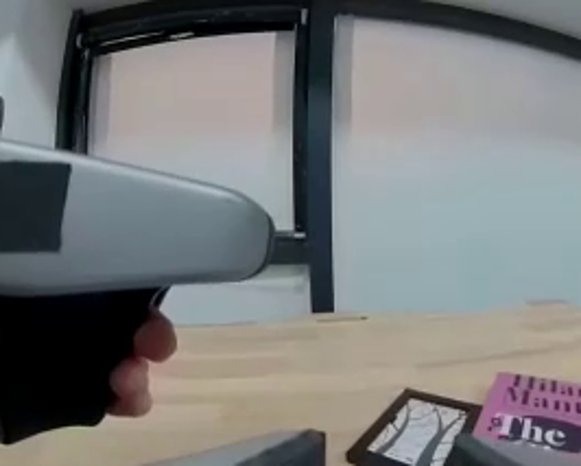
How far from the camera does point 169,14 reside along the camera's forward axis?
43.38 inches

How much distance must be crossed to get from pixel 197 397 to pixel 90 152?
1.104 meters

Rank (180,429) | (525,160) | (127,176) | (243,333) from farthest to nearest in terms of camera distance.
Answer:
(525,160)
(243,333)
(180,429)
(127,176)

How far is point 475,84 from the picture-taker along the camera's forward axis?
1080 mm

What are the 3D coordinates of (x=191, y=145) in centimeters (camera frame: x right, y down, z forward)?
(-34.9, -30.2, 117.8)

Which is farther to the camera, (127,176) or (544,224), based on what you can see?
(544,224)

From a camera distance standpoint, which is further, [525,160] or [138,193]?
[525,160]

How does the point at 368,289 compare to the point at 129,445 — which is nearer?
the point at 129,445

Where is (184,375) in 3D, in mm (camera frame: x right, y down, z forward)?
(-189, 234, 545)

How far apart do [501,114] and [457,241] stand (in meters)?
0.536

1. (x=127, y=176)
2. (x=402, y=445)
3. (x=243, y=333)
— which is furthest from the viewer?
(x=243, y=333)

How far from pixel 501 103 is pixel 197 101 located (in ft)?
3.666

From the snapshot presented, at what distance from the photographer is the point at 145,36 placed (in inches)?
44.63

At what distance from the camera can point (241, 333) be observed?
2.428 ft

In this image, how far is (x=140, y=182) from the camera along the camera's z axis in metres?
0.081

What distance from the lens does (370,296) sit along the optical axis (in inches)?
45.58

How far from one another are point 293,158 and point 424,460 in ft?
3.251

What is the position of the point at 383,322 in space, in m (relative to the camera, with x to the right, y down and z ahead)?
(0.212, 0.211, 0.735)

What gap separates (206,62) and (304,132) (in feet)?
1.483

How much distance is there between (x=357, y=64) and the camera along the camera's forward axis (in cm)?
111.6

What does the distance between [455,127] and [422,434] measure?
1.105 m

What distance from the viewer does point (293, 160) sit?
1.125m

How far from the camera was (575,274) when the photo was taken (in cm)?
107.7
